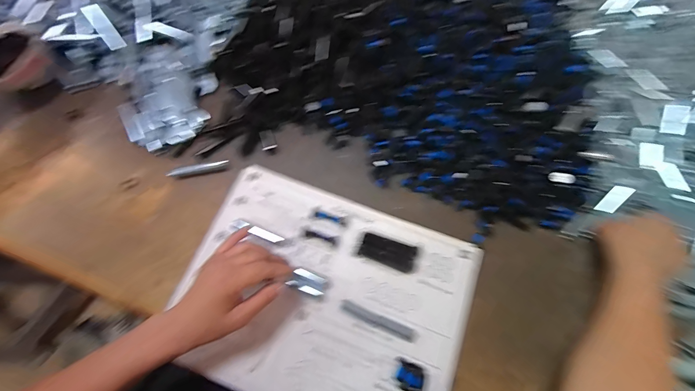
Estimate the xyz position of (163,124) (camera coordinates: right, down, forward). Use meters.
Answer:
(-0.316, -0.122, 0.504)

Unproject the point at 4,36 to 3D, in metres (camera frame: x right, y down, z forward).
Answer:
(-0.636, -0.294, 0.542)

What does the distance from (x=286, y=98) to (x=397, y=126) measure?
0.646 feet

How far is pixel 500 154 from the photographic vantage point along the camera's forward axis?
0.433 meters

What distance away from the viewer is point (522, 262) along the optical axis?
44.4cm

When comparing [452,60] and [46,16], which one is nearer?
[452,60]

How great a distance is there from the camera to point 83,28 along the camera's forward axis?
0.563 m

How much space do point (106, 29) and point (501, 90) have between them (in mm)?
721

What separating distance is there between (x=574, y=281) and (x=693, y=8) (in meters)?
0.679

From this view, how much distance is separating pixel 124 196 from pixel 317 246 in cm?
33.6

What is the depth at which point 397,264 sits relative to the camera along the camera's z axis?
0.415m

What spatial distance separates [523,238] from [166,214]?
56.5cm

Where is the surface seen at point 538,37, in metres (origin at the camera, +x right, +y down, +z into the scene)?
(0.277, -0.228, 0.423)

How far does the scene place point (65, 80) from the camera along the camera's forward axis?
1.858ft

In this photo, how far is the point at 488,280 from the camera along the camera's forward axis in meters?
0.453

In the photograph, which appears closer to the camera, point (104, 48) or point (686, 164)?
point (686, 164)

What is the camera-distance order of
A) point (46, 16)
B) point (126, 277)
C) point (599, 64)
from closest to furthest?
point (126, 277) < point (599, 64) < point (46, 16)

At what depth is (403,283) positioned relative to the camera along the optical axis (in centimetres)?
40.8

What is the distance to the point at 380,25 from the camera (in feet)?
1.518

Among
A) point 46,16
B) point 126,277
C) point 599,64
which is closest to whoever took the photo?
point 126,277

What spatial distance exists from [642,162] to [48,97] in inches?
42.35

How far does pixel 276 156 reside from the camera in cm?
49.5
